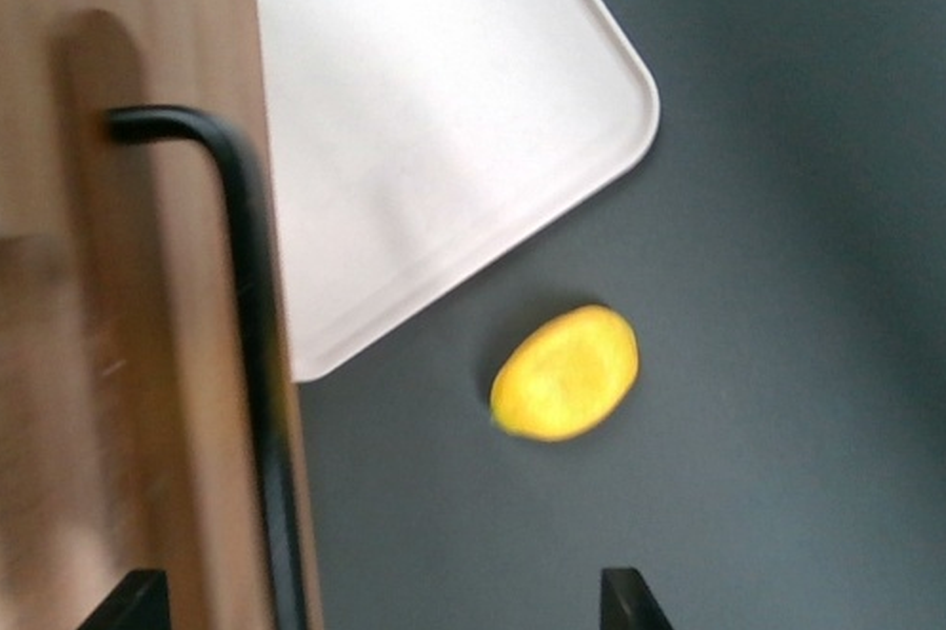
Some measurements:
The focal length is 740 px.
### First claim: the yellow lemon is nearer the camera than the thin black bar handle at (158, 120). Second claim: the thin black bar handle is nearer the camera than the yellow lemon. Which is false, the first claim or the second claim?
the first claim

### If the wrist rolled 180 degrees so the camera is upside down, would the yellow lemon show up to the left or right of the thin black bar handle?
left

### To grab the thin black bar handle, should the gripper move toward the right or left side of the image?
left

### Measuring distance in pixels from the image's bottom edge, which of the yellow lemon or the thin black bar handle is farther?
the thin black bar handle

### First claim: the thin black bar handle is not nearer the camera than the yellow lemon. Second claim: the yellow lemon is not nearer the camera than the thin black bar handle. Which is accurate, the first claim or the second claim?
the second claim

